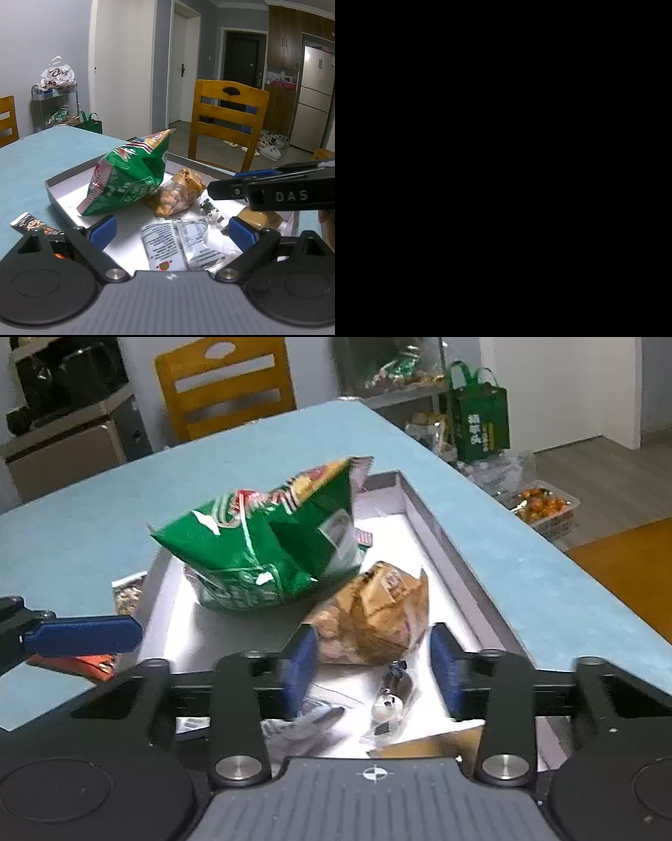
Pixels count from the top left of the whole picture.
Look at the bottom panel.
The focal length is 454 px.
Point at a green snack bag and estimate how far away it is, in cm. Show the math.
Position in the image: (268, 547)
Edges: (258, 490), (290, 599)
Size in the image = sqrt((290 - 258)^2 + (599 - 490)^2) = 114 px
Real size ≈ 6.4 cm
Distance = focal length * real size / size in the image = 454 * 6.4 / 114 = 25.5 cm
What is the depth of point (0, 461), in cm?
133.0
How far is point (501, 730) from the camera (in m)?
0.063
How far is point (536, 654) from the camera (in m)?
0.220
